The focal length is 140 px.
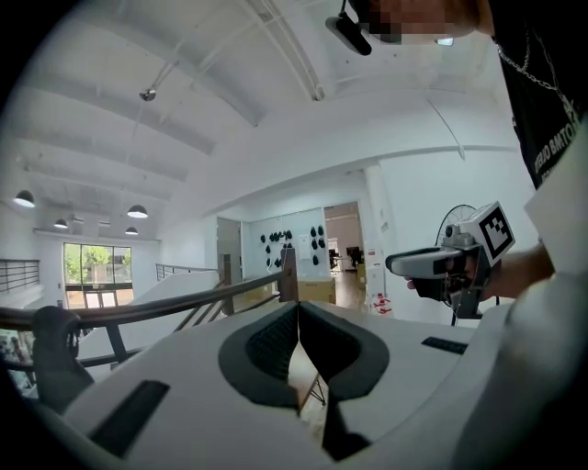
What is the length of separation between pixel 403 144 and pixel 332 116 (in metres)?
0.980

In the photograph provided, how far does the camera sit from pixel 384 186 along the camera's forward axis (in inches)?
52.05

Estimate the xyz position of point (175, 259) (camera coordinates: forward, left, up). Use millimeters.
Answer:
(3636, 3895, -830)

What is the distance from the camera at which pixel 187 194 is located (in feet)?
10.116

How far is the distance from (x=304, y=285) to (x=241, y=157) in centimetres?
286.5

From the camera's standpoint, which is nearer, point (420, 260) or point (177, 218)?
point (420, 260)

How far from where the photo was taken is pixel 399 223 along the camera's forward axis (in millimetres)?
1141

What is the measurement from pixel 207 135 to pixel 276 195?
243.7cm

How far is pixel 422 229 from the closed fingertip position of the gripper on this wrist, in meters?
1.509

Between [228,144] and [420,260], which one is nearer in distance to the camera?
[420,260]

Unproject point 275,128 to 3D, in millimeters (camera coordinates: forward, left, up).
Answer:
(1878, 315, 1667)

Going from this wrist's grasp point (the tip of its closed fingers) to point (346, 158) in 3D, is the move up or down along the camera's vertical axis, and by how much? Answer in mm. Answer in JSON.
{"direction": "up", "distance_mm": 887}

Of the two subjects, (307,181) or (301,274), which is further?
(301,274)

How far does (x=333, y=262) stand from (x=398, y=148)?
17.930 feet

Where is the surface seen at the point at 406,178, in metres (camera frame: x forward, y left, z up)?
(1.118, -1.119, 0.557)

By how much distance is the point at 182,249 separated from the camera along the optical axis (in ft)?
11.143

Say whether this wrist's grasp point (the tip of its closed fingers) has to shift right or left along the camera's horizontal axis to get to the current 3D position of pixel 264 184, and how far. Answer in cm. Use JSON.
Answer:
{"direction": "left", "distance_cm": 44.1}

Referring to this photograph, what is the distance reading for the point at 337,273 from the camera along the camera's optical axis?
232.48 inches

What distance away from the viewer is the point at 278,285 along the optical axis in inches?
57.15

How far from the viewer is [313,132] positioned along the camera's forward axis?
1573 millimetres

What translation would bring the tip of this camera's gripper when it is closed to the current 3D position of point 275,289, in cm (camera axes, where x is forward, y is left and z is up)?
(129.6, 22.0, -54.2)

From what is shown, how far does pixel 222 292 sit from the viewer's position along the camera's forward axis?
821 mm

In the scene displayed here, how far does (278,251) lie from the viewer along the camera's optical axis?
154.55 inches

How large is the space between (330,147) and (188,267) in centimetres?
402.7

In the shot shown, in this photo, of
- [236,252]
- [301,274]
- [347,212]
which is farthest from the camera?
[347,212]

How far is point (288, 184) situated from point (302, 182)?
186 millimetres

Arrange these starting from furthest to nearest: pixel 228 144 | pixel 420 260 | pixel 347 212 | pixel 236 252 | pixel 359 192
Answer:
1. pixel 347 212
2. pixel 236 252
3. pixel 359 192
4. pixel 228 144
5. pixel 420 260
